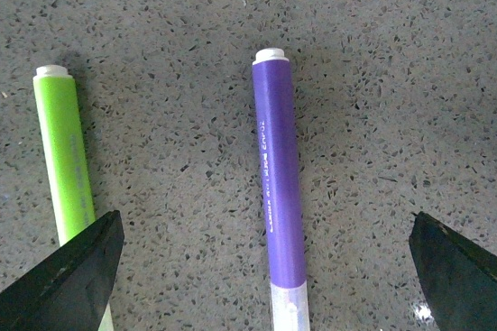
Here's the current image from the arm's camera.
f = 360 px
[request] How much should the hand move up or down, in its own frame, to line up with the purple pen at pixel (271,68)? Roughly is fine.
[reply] up: 1 in
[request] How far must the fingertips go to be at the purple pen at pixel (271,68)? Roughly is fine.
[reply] 3 in
